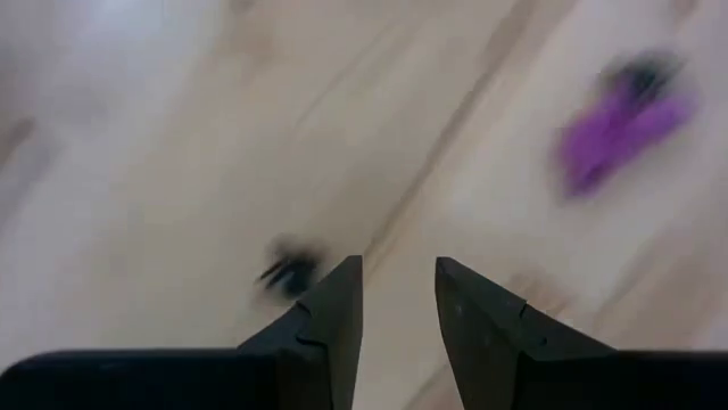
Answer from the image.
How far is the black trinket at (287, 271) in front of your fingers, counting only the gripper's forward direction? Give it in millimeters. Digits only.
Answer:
49
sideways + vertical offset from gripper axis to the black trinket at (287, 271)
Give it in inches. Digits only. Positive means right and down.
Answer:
[-1.8, 1.1]
